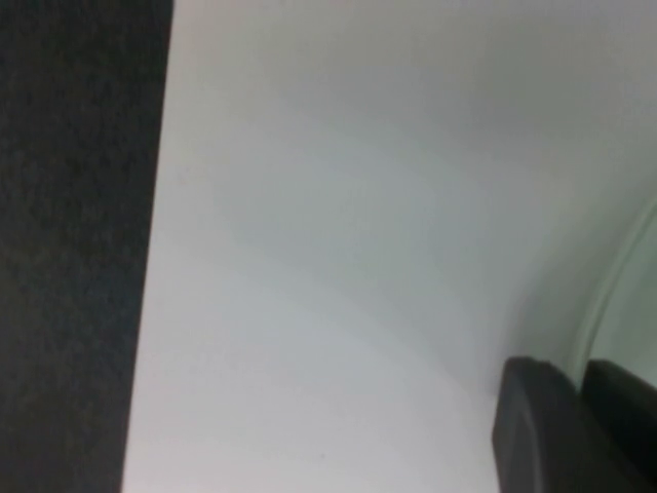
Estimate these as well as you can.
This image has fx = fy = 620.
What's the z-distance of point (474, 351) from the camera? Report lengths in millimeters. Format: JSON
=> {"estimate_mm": 139}
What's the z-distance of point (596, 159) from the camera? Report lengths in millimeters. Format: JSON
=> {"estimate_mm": 131}
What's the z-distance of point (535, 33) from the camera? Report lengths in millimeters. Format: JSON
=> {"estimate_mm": 128}
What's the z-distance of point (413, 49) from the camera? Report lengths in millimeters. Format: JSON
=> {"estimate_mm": 129}
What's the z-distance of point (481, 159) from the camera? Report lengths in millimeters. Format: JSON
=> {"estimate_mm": 132}
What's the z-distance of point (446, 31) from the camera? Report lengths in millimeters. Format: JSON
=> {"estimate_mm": 128}
